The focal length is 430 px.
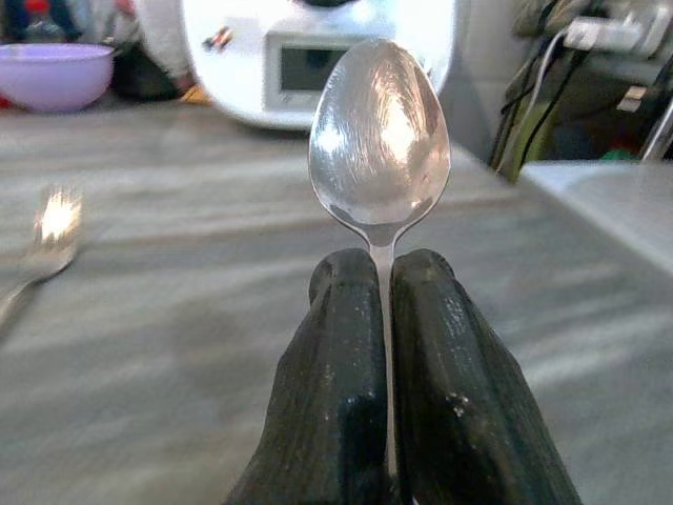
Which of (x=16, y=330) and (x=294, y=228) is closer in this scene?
(x=16, y=330)

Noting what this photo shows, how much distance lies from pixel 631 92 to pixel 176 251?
22.98 inches

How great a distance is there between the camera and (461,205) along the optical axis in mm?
316

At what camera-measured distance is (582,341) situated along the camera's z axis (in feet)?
0.63

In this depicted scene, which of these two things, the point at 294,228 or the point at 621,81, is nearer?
the point at 294,228

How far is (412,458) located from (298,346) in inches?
0.99

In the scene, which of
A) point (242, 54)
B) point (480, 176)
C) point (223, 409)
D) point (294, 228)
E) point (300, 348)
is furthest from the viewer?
point (242, 54)

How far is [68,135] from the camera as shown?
43.9 cm

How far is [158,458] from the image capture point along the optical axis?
0.14 m

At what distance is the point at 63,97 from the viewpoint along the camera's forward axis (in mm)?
496

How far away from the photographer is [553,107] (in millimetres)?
646

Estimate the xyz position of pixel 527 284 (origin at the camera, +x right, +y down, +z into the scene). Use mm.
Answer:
(102, 20, 228)

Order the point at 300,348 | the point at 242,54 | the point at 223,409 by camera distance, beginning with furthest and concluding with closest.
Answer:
the point at 242,54 → the point at 223,409 → the point at 300,348

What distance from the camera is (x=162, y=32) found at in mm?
584

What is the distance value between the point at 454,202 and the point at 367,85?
0.692ft

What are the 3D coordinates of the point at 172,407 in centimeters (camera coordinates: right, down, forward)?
(-5.9, 5.8, 15.4)

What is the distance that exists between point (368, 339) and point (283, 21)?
45.5 cm

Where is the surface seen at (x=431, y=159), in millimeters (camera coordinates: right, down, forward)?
(27, -25, 123)

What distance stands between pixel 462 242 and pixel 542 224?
0.226 ft

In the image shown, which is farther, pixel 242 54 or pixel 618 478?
pixel 242 54

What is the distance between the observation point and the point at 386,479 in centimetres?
6.6

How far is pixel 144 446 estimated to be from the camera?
0.14m

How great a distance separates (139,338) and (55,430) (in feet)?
0.15
